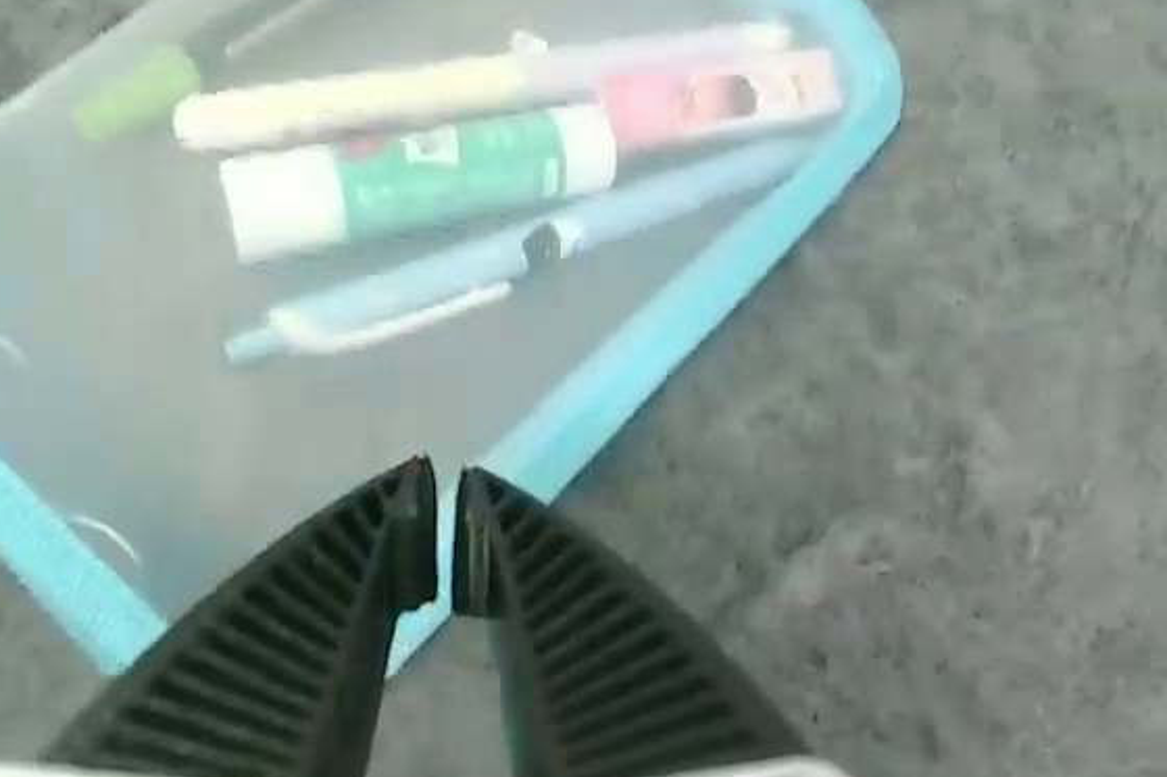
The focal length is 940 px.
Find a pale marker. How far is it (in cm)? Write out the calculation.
Position in the image: (378, 96)
Edge pixels: (174, 129), (787, 46)
Size in pixels = √((787 − 174)² + (129 − 46)²) = 619 px
True size ≈ 15.0 cm
Depth = focal length × true size ÷ size in pixels = 940 × 15.0 ÷ 619 = 22.8 cm
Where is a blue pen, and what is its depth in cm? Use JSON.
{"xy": [522, 248], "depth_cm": 21.5}
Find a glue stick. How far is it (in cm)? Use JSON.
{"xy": [419, 186], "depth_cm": 20.6}
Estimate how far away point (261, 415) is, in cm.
19.7
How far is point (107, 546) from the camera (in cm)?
18.6
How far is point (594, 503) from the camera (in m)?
0.205
